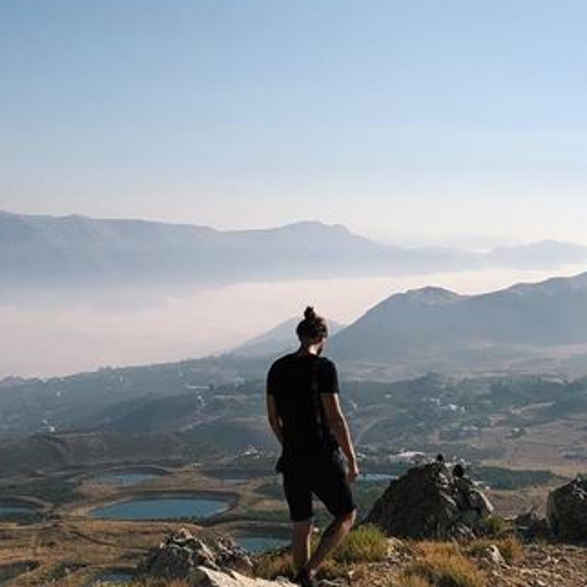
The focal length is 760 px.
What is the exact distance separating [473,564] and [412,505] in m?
5.58

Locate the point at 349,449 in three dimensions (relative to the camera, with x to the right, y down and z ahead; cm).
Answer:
(83, 234, 1107)

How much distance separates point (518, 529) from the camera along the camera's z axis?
2185cm

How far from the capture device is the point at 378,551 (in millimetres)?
15974

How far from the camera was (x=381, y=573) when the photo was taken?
14.9m

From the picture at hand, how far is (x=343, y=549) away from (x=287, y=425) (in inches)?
234

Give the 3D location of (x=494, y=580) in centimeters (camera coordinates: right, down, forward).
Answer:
(409, 589, 1514)

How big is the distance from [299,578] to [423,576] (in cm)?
352

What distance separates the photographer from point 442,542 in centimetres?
1830

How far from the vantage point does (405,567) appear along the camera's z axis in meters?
15.1

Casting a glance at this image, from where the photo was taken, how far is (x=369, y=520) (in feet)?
74.6

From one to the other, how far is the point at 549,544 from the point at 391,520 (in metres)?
4.34

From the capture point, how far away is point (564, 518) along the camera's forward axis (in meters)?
20.9

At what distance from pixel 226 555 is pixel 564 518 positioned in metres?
10.2

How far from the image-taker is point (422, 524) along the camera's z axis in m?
20.5

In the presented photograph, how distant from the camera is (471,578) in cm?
1431

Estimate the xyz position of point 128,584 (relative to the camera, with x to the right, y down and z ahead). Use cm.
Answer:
(-305, 552, 1440)
